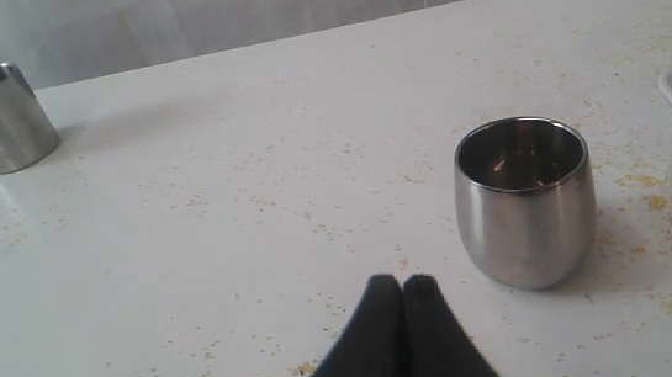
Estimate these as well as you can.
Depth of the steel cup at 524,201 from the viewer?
Somewhere near 28.2 cm.
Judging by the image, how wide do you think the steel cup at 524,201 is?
Around 6.9 cm across.
